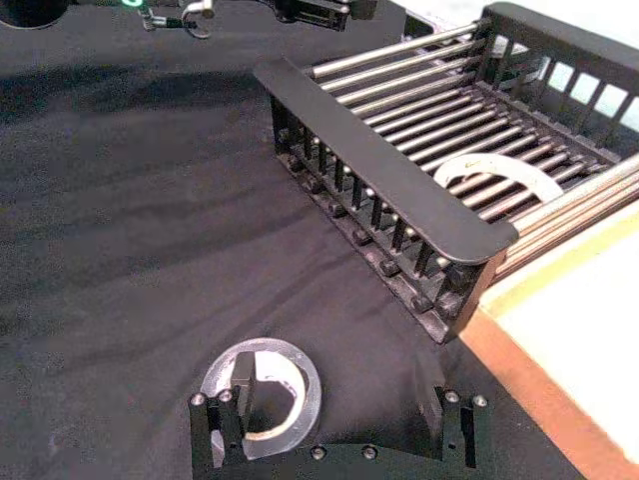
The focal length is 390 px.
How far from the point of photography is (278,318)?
0.246 metres

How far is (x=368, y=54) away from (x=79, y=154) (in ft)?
0.905

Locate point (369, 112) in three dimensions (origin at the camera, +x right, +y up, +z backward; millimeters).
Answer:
(46, 129, -380)

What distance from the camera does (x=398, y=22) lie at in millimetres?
567

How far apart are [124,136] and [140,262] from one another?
169 millimetres

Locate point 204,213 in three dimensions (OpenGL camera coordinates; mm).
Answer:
(-92, 25, -308)

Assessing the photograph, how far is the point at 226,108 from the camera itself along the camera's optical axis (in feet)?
1.348

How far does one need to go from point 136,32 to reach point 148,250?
423 millimetres

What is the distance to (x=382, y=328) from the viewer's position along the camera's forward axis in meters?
0.241

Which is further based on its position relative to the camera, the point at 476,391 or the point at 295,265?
the point at 295,265

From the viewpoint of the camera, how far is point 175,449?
0.197 m

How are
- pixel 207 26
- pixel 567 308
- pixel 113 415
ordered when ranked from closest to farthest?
pixel 113 415 → pixel 567 308 → pixel 207 26

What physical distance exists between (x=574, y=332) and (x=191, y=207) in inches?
11.07

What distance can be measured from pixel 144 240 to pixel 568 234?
0.947ft

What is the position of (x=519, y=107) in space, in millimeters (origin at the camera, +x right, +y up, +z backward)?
(188, 132, -371)

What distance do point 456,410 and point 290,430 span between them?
7.6 cm

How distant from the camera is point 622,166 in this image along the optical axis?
0.728 ft

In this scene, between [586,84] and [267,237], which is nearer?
[267,237]

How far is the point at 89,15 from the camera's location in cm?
58.8

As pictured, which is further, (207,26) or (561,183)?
(207,26)

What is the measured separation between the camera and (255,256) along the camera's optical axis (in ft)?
0.916

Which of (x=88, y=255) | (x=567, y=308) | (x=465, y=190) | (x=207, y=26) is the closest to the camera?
(x=567, y=308)

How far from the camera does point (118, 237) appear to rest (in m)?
0.292
